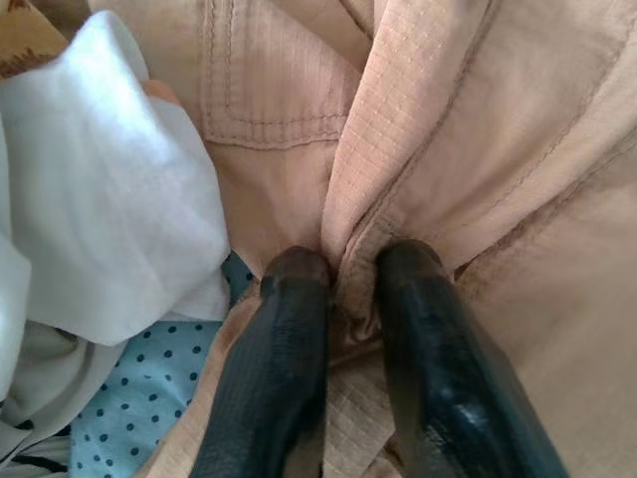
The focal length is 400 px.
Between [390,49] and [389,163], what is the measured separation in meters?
0.022

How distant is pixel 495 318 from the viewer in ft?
0.315

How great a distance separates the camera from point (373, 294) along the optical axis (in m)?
0.087

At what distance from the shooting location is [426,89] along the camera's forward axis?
0.079 metres

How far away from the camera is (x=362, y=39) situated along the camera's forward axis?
9.9 centimetres

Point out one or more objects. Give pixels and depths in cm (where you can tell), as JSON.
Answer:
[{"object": "blue dotted fabric", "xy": [139, 392]}, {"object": "peach-coloured garment", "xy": [468, 150], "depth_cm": 8.8}]

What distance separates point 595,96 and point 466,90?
31mm

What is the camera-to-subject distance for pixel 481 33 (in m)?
0.083

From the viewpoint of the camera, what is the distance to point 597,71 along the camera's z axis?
3.54 inches

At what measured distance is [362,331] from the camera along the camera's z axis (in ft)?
0.290

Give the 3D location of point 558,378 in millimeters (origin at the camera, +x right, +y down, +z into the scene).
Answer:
(56, 35, 95)

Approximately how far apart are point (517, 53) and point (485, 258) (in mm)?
45

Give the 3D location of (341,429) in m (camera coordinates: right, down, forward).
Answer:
(0.005, 0.042, 0.086)

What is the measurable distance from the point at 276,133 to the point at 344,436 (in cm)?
6.9

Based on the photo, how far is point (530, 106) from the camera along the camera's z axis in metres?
0.088
